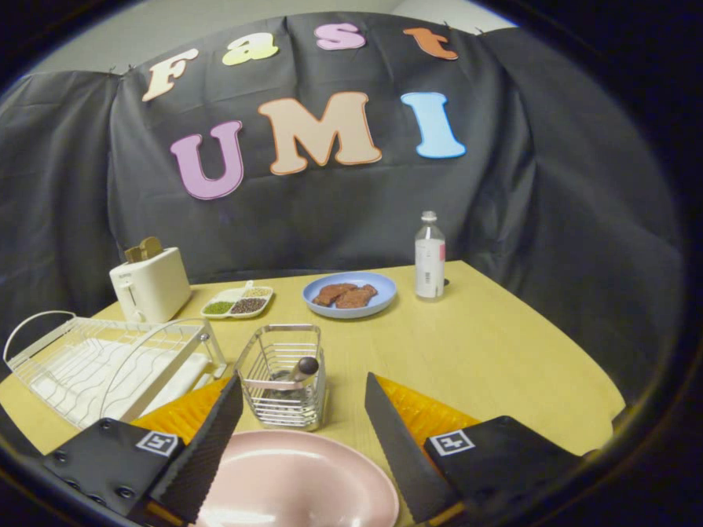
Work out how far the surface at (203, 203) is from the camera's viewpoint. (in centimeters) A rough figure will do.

77 centimeters

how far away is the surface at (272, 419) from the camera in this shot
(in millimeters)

221 millimeters

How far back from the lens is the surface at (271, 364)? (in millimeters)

300 millimeters

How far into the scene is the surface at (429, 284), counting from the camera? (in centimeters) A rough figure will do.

50 centimeters

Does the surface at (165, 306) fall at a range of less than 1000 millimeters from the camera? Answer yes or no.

Yes

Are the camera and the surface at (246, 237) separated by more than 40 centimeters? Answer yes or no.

Yes

